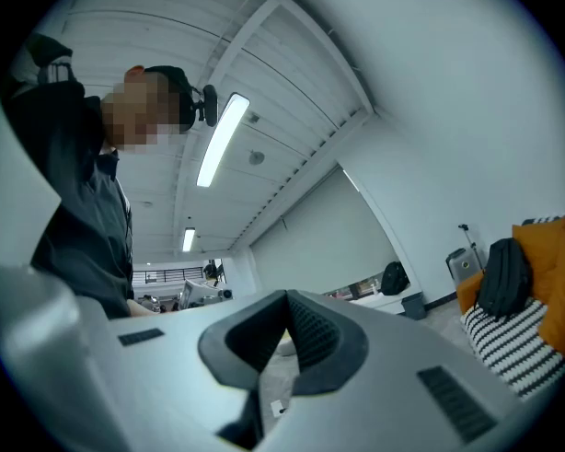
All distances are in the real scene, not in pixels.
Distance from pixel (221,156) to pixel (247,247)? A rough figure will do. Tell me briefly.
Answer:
Roughly 11 feet in a straight line.
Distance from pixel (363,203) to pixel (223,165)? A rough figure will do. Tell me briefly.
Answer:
Roughly 7 feet in a straight line.
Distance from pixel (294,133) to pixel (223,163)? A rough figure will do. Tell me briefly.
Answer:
Roughly 4 feet in a straight line.
